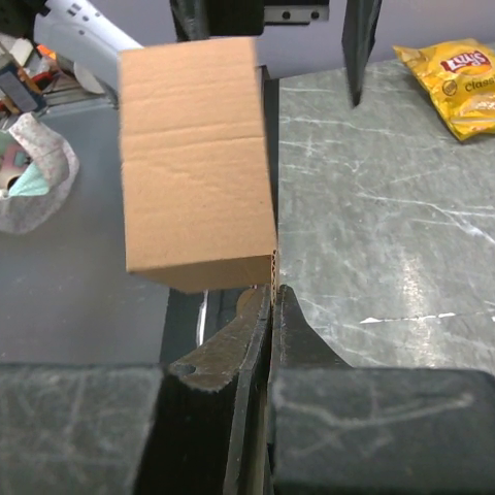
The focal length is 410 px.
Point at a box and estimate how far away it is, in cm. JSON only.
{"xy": [197, 200], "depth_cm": 16.4}
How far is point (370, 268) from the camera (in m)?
0.53
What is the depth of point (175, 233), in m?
0.16
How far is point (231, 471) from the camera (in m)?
0.06
